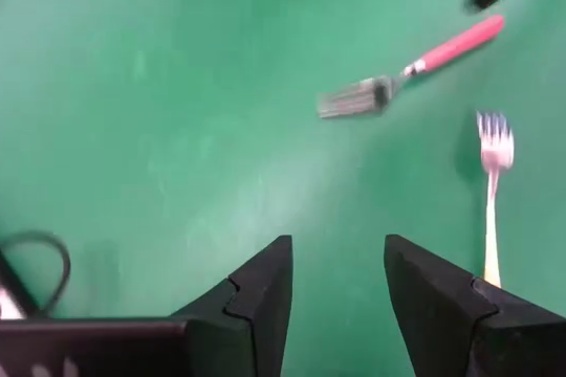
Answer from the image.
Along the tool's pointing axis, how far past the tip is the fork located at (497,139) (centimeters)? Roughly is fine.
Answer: 17 cm
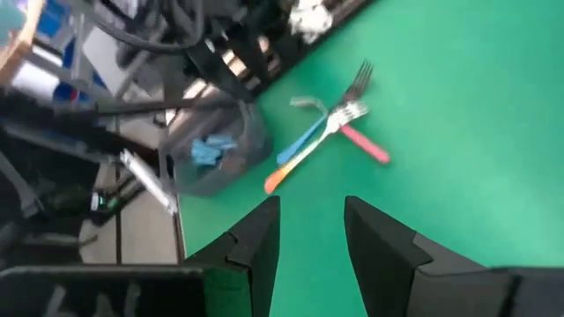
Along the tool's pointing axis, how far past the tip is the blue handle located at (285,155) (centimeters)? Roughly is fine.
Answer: 34 cm
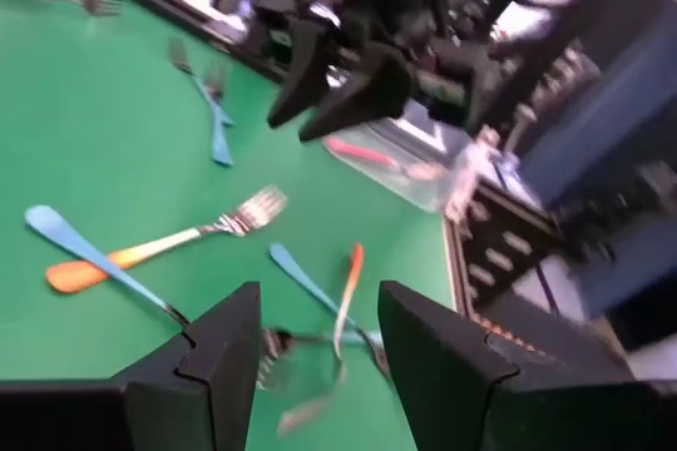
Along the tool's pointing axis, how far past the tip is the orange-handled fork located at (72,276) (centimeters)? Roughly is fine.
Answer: 13 cm
